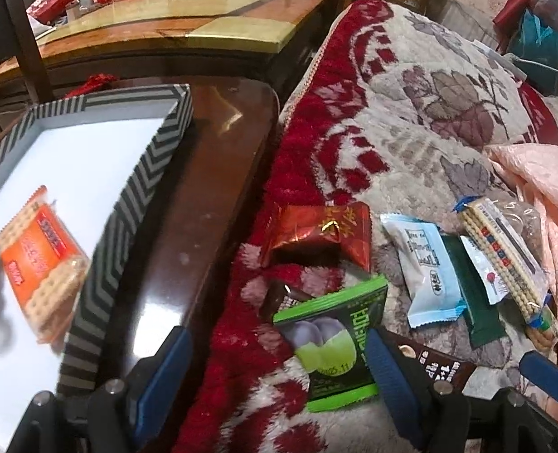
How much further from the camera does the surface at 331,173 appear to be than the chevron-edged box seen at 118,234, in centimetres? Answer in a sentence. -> The surface at 331,173 is more remote from the camera than the chevron-edged box seen at 118,234 by 9.7 cm.
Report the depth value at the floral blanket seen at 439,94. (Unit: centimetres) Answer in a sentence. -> The floral blanket seen at 439,94 lies at roughly 33.4 cm from the camera.
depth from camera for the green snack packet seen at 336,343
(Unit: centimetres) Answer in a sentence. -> The green snack packet seen at 336,343 sits 12.1 cm from the camera.
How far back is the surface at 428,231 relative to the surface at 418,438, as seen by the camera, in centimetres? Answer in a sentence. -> The depth gap between the surface at 418,438 and the farther surface at 428,231 is 12.8 cm.
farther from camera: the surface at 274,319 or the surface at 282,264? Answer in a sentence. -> Between the surface at 282,264 and the surface at 274,319, the one that lies farther from the camera is the surface at 282,264.
